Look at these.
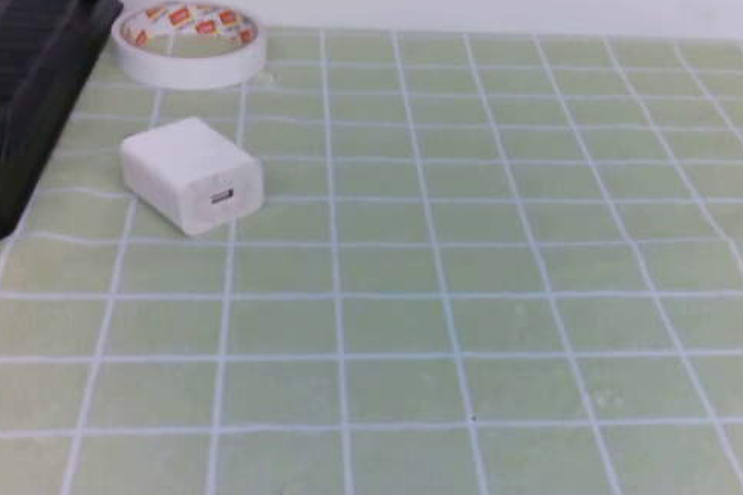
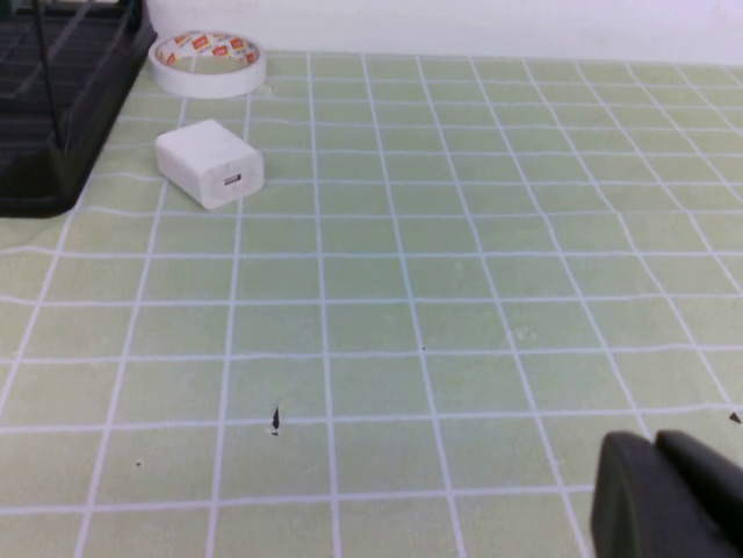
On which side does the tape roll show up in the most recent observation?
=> left
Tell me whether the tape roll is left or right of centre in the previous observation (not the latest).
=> left
